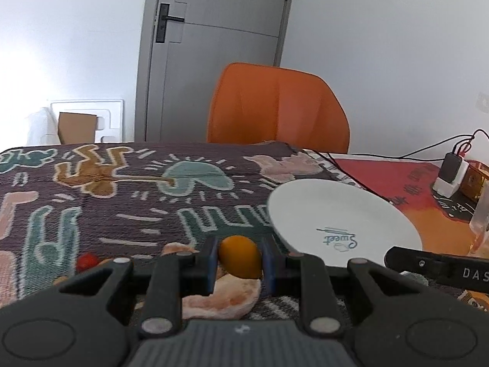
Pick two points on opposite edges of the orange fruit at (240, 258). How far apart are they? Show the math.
Physical size ≈ 2.0 cm
Endpoints: (240, 235), (240, 278)
Size in the image = 278 - 235 = 43 px
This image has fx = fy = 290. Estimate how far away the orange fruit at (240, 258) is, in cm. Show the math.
Distance = focal length * physical size / size in the image = 290 * 2.0 / 43 = 13.5 cm
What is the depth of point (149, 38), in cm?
142.0
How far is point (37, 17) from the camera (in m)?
1.121
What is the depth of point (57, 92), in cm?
136.5
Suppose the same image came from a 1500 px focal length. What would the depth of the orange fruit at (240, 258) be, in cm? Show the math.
Distance = focal length * physical size / size in the image = 1500 * 2.0 / 43 = 69.8 cm
